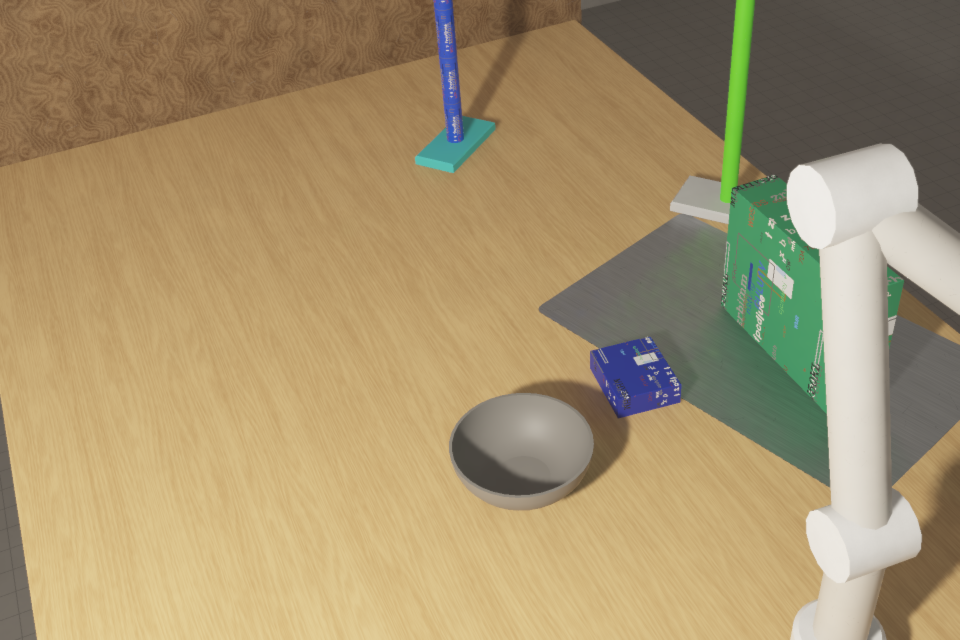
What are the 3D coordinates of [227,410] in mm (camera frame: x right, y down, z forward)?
(-273, 98, 1225)

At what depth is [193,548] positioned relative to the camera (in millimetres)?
1080

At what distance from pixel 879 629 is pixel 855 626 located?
5.2 centimetres

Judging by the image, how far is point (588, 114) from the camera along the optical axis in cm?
166.2

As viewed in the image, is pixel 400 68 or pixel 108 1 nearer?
pixel 108 1

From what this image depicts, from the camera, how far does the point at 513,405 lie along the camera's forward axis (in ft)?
3.760

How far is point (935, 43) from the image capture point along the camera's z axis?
11.965ft

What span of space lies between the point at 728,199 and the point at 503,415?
0.478 metres

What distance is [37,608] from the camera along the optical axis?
3.405 ft

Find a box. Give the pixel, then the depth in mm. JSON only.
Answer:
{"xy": [635, 377], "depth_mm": 1182}

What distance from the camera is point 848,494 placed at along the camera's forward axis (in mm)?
813

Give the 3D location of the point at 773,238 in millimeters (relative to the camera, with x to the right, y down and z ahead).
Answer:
(299, -83, 1155)

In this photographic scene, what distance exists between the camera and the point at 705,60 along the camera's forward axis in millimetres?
3659

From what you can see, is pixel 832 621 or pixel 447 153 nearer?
pixel 832 621

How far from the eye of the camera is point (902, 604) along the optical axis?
981 millimetres

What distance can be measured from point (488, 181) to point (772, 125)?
6.596 ft

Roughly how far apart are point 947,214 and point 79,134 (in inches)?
86.35
